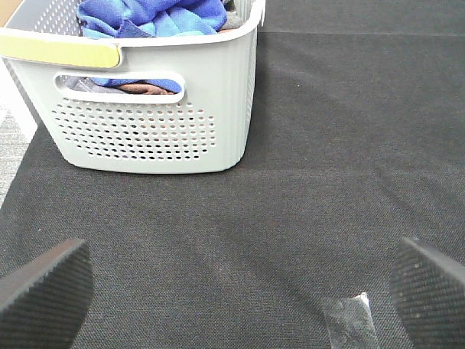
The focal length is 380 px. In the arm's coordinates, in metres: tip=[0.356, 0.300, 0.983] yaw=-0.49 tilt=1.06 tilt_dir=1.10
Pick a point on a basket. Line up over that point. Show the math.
Basket: pixel (154, 115)
Spot straight below the gripper: below the image
Offset right in the image ~ -0.090 m
Offset up in the image ~ 0.233 m
Image right, in the arm's axes = (cos(yaw), sin(yaw)) = (cos(-0.49), sin(-0.49)) = (0.882, -0.471)
Image up, in the arm's axes = (-sin(yaw), cos(yaw)) = (0.471, 0.882)
Move = offset right * image right + offset up * image up = -0.090 * (0.882, -0.471) + 0.233 * (0.471, 0.882) = (0.030, 0.248) m
Target = tip + move = (0.356, 0.300) + (0.030, 0.248) = (0.386, 0.548) m
Distance to move = sqrt(0.030**2 + 0.248**2) = 0.250 m
Lined up before moving (within 0.02 m)? 0.250 >= 0.02, so no
